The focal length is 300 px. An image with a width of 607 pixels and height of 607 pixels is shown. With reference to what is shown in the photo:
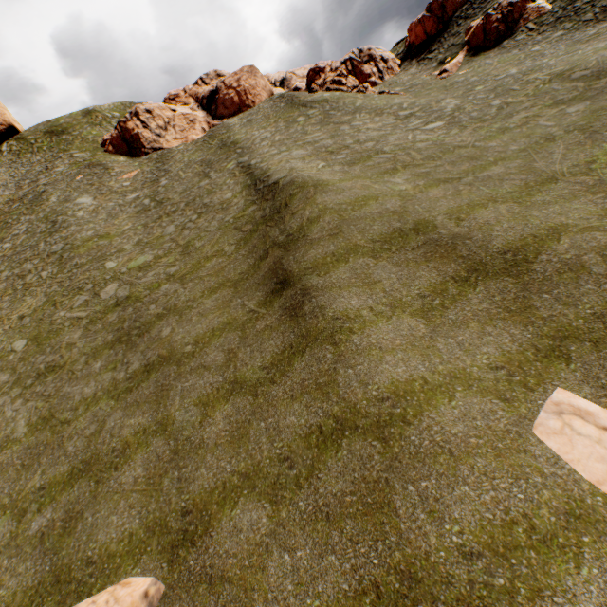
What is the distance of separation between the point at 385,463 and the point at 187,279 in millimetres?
14071

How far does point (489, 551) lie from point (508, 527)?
55 cm

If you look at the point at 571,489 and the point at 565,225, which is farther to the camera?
the point at 565,225

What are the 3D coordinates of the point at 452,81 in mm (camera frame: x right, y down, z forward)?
(14143, -21057, 28734)

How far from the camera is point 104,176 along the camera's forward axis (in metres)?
35.5

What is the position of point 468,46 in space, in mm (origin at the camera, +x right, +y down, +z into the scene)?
(17350, -27050, 32000)

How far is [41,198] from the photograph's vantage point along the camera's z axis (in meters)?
33.6

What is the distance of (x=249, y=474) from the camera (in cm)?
804

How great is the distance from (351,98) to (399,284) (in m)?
28.3

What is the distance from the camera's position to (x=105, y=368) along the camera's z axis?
14.3 m

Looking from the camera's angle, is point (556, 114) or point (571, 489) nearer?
point (571, 489)

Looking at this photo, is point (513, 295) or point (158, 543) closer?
point (158, 543)

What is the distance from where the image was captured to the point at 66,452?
11539mm

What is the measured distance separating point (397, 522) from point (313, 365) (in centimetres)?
444

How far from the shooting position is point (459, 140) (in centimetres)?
1847

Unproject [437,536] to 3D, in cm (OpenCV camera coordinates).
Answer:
(249, 432, 563)

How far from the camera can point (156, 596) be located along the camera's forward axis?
23.2 ft

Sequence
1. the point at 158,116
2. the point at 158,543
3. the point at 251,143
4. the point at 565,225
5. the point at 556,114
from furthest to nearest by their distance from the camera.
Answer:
1. the point at 158,116
2. the point at 251,143
3. the point at 556,114
4. the point at 565,225
5. the point at 158,543

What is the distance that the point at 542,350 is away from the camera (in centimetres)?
789

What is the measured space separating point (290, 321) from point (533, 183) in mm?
11686

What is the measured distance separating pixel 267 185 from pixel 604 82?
1970 cm

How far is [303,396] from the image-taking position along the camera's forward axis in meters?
8.86

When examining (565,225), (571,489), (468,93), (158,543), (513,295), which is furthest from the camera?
(468,93)
